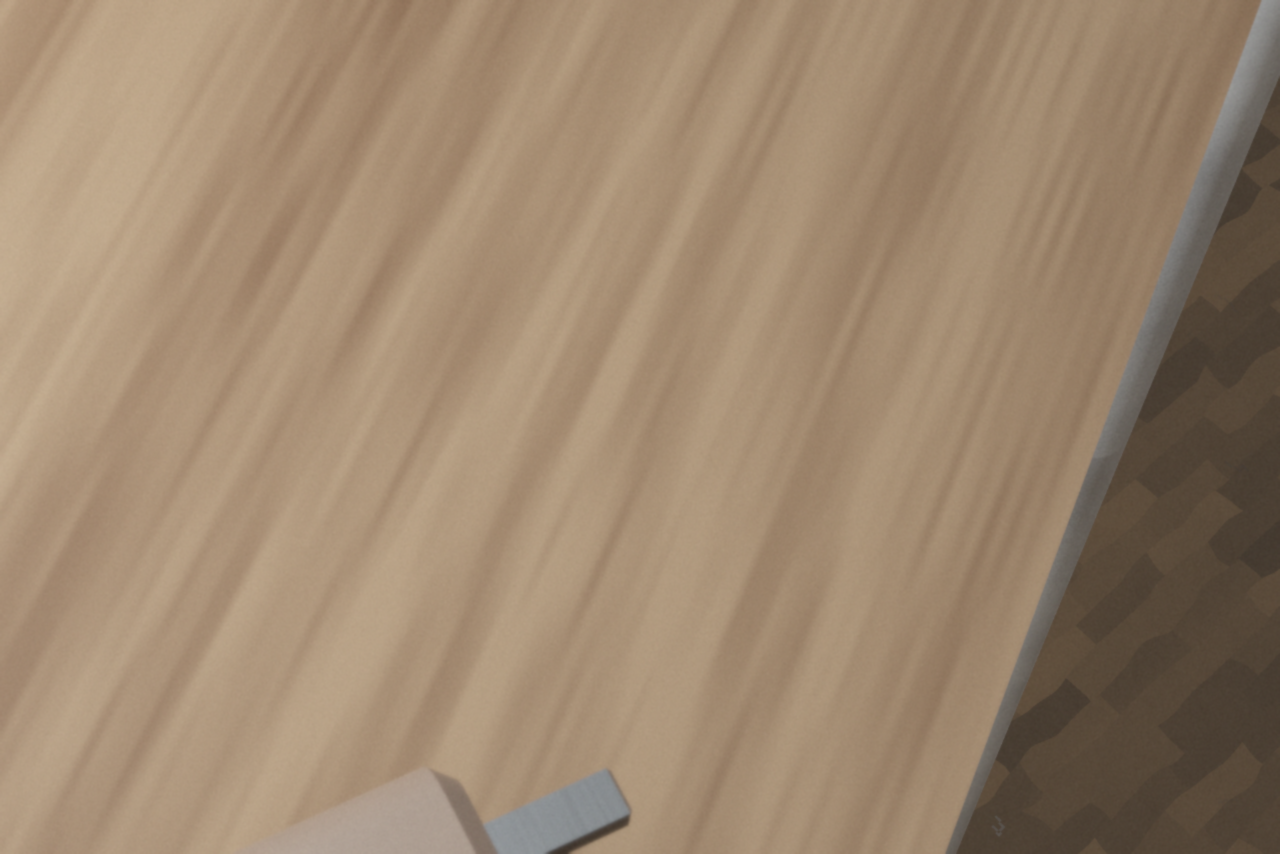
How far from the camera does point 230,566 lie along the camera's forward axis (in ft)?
1.33

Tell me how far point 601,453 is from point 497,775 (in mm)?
46

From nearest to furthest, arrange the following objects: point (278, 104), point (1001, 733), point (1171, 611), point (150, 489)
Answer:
point (150, 489)
point (278, 104)
point (1001, 733)
point (1171, 611)

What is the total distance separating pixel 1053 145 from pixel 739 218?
0.04m

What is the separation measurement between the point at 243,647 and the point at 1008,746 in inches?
26.61

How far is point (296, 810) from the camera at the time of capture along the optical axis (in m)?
0.39

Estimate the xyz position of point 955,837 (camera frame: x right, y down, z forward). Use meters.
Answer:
(0.094, 0.122, 0.973)

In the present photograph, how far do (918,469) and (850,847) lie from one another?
5.2cm

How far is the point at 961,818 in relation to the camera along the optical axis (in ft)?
3.15

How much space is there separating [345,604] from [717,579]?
0.05 meters

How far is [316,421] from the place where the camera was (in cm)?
41.6

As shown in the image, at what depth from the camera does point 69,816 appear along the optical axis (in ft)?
1.28

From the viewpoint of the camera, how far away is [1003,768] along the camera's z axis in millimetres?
1048

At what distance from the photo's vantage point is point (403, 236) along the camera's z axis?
1.410 feet

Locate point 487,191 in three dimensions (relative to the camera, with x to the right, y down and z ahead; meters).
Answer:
(-0.020, -0.031, 0.434)

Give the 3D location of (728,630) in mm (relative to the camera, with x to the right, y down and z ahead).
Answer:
(11, 25, 406)

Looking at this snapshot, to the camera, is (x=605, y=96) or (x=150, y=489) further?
(x=605, y=96)

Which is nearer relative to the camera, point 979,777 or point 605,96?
point 605,96

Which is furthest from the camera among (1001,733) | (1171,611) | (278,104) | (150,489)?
(1171,611)

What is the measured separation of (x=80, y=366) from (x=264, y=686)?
5.1 cm

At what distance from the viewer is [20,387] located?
41.6 cm

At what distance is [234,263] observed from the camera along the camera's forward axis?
426 mm
